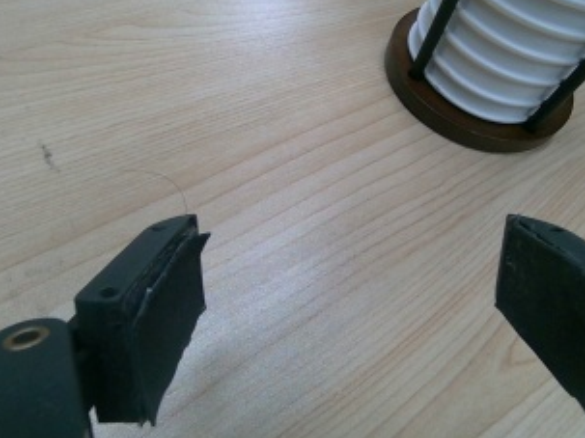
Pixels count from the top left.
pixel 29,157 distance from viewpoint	0.174 m
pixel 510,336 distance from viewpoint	0.166 m
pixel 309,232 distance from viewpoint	0.176 m
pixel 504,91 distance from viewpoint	0.192 m
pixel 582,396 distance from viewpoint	0.073 m
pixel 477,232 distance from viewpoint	0.188 m
